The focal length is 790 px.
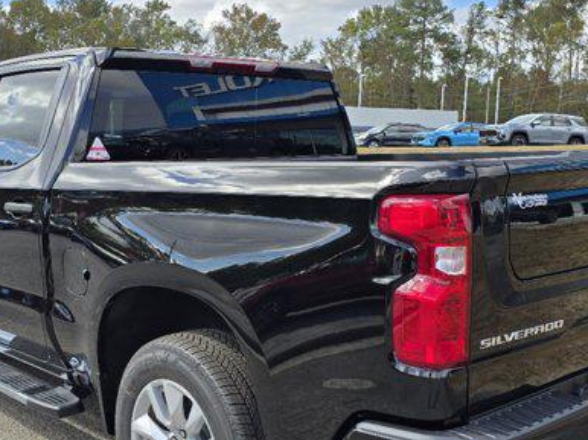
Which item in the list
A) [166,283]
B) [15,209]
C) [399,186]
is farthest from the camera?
[15,209]

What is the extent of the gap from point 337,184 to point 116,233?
1.06 meters

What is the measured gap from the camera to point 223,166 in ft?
8.89

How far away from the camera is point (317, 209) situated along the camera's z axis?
236 centimetres

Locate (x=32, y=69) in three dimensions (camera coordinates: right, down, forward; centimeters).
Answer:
(-126, -73, 383)

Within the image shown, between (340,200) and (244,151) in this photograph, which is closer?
(340,200)

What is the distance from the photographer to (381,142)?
127 feet

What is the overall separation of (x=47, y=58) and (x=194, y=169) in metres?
1.39

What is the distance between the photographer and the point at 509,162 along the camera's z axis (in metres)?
2.33

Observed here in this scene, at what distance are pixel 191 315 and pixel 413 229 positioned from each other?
3.93 ft

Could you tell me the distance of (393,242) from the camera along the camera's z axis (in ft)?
7.18

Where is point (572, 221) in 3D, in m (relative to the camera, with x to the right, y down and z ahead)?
(0.85, 0.01, 2.45)

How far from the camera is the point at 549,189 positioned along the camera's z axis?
2.37m

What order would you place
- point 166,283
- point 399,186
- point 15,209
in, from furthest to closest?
point 15,209 > point 166,283 > point 399,186

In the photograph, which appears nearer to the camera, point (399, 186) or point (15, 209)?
point (399, 186)

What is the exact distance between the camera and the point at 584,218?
2.49 metres

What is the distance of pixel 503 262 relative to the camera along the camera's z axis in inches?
88.5

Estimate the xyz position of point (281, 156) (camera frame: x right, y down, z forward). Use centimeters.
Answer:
(-7, -33, 411)

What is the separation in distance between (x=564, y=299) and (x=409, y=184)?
0.67 m

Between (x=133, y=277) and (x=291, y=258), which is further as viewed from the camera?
(x=133, y=277)

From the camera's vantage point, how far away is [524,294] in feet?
7.60

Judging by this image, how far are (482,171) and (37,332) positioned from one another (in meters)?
2.28

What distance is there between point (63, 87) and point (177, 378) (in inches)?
61.5
